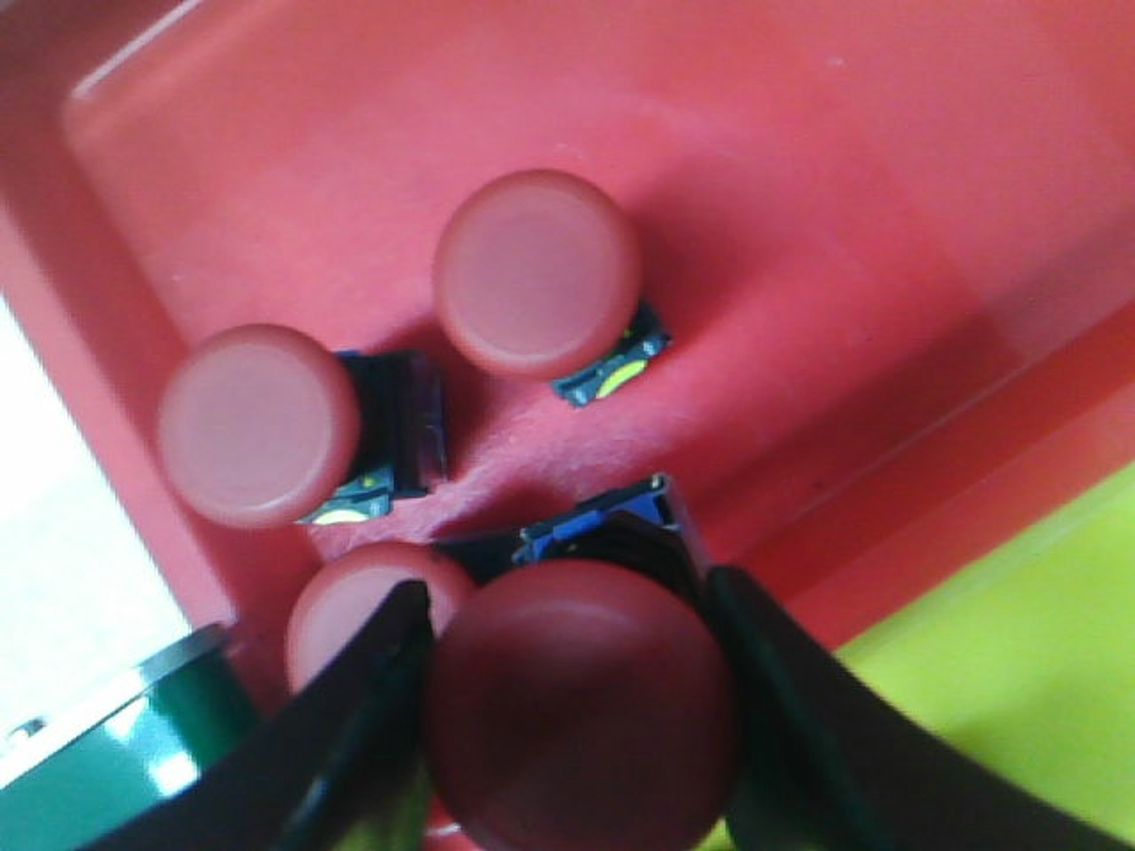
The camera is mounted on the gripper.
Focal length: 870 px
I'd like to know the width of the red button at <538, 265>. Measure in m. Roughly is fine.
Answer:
To fit around the red button at <538, 265>, the fingers should spread 0.04 m.
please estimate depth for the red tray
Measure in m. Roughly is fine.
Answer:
The camera depth at the red tray is 0.22 m.
